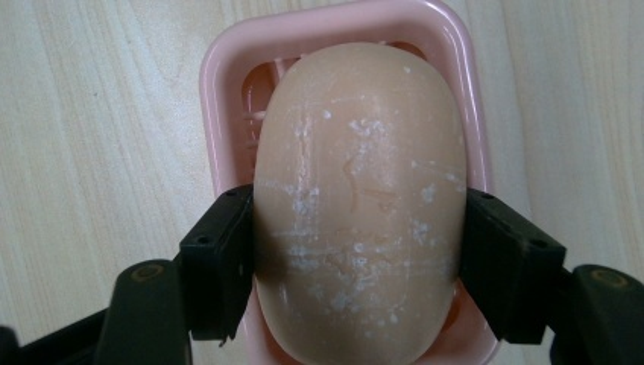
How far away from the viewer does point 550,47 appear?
0.127m

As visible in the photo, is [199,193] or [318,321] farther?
[199,193]

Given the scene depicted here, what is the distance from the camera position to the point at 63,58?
0.131 meters

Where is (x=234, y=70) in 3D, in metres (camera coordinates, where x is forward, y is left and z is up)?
(0.098, 0.026, 0.034)

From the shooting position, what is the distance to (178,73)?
131 mm

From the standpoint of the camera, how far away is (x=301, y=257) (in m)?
0.075

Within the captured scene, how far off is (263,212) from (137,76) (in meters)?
0.094

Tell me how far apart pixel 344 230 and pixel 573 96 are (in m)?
0.117

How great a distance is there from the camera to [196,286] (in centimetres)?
6.6

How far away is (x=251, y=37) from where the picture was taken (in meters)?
0.096

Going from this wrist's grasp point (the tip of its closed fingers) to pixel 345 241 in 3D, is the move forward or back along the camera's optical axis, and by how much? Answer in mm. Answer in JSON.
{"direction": "back", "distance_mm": 40}

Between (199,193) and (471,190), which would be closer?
(471,190)

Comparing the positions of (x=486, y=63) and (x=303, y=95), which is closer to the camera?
(x=303, y=95)

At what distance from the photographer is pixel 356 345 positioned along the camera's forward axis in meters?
0.075

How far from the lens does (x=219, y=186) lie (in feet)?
0.316

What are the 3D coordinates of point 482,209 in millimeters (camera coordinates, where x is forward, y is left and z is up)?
(79, -39, -6)

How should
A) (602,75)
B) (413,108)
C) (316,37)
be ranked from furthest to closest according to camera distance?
(602,75) > (316,37) > (413,108)

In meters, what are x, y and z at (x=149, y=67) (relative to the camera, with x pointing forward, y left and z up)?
(0.131, 0.068, 0.046)

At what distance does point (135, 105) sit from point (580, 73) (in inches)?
6.93

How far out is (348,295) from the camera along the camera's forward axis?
0.074 meters

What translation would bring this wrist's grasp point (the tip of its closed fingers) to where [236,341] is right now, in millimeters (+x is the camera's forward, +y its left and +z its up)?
(24, 44, -57)

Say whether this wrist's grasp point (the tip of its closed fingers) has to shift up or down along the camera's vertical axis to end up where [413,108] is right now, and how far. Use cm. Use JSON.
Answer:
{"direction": "up", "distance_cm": 2.5}

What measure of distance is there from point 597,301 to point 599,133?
0.338 ft

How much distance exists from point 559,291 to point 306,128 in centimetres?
6.2

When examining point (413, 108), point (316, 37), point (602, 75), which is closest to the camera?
point (413, 108)

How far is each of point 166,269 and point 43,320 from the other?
12.2cm

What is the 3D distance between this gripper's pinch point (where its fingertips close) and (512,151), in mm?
72
